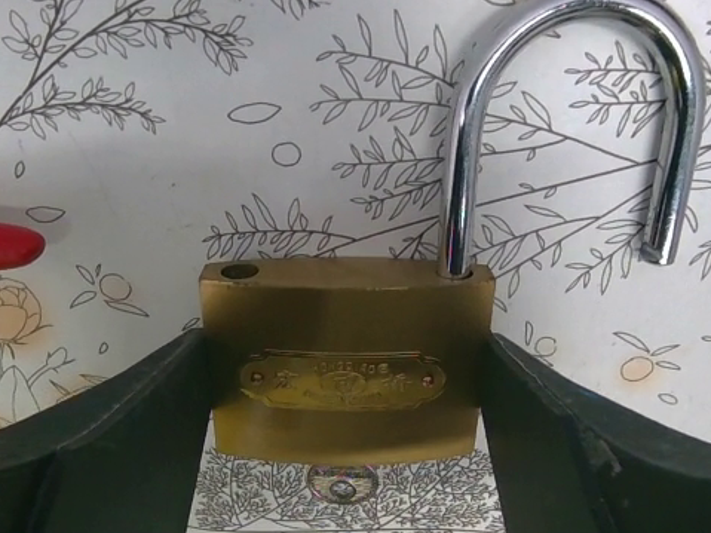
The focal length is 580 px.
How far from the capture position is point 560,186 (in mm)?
134

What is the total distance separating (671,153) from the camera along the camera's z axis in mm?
128

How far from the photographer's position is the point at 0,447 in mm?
75

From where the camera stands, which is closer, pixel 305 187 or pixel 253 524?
pixel 305 187

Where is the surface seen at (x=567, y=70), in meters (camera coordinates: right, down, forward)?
(0.045, -0.041, 0.123)

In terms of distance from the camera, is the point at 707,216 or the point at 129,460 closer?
the point at 129,460

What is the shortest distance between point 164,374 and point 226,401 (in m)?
0.030

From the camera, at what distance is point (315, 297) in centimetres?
12.6

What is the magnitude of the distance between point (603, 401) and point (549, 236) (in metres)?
0.050

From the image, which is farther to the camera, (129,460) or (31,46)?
(31,46)

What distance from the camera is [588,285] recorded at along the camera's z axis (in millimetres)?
144

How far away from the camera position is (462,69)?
0.406 feet

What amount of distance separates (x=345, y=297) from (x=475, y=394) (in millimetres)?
42

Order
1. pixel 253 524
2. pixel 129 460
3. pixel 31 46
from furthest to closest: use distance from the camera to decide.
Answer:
pixel 253 524 > pixel 31 46 > pixel 129 460

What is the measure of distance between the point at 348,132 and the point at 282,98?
16 mm

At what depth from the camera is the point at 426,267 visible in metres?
0.137

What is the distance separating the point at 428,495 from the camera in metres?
0.172

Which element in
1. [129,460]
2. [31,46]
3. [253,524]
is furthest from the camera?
[253,524]

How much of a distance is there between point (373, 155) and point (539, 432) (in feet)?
0.221

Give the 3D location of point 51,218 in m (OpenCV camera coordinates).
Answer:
(-0.072, -0.011, 0.137)

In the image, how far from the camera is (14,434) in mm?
81

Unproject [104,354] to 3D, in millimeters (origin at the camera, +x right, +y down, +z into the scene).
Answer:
(-66, 23, 152)

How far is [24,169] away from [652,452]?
136 millimetres
